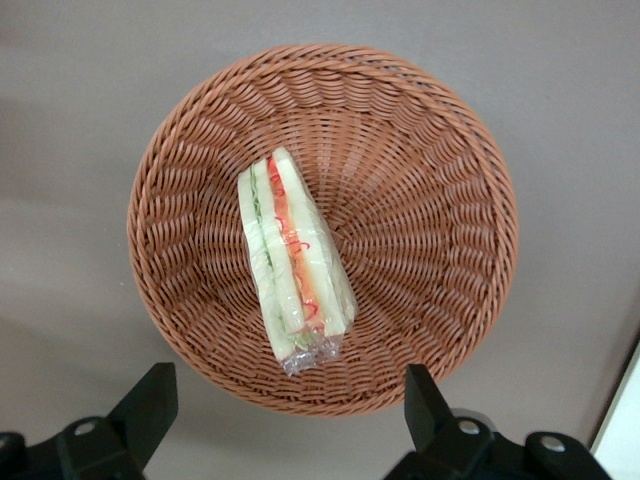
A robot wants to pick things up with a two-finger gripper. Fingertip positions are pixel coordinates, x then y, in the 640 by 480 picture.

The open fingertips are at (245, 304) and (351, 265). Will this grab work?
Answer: Yes

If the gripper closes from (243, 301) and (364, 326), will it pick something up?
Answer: Yes

